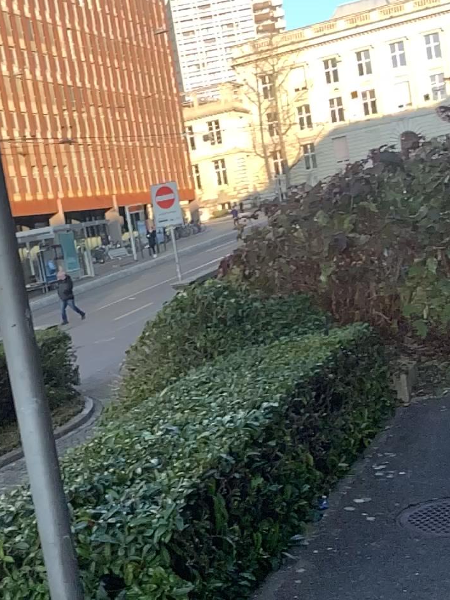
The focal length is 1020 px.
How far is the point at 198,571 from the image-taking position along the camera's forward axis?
437 cm

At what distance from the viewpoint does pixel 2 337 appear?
11.1 ft

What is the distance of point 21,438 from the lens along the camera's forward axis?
345 centimetres

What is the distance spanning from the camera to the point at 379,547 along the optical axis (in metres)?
5.00

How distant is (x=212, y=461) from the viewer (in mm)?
4775
